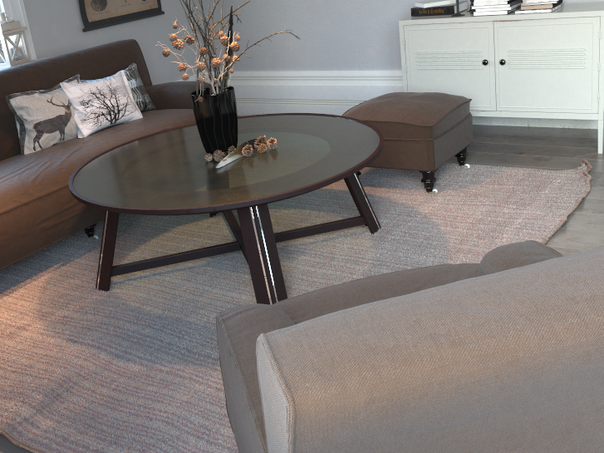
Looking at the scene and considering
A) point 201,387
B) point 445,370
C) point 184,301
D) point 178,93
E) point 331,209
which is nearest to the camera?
point 445,370

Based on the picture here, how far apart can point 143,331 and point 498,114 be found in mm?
2514

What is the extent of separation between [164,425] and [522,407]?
1.33m

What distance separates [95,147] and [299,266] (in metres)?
1.28

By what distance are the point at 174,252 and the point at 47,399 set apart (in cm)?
116

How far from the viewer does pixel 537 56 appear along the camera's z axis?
3.98 metres

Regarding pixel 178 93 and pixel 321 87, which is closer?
pixel 178 93

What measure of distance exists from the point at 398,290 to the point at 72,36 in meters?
3.77

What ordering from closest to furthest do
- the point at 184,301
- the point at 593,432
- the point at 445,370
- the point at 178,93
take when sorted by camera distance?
the point at 445,370
the point at 593,432
the point at 184,301
the point at 178,93

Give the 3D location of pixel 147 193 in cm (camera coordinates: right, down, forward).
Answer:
(-57, -12, 268)

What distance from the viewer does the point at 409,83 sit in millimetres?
4444

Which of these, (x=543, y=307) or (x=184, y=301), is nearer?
(x=543, y=307)

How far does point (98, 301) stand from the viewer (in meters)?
2.98

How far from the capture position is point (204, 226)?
3644mm

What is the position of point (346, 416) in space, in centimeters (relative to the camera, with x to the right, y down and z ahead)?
(5, 24, 93)

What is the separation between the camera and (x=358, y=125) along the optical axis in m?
3.22

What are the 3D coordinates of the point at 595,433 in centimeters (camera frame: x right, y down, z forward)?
(44, 31, 113)

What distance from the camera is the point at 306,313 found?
1.78 meters

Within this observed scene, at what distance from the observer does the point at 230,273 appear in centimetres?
309

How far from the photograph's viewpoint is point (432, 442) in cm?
103

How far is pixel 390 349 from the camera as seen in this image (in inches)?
38.1

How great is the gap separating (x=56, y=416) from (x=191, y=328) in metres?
0.59

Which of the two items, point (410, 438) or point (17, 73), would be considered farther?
point (17, 73)
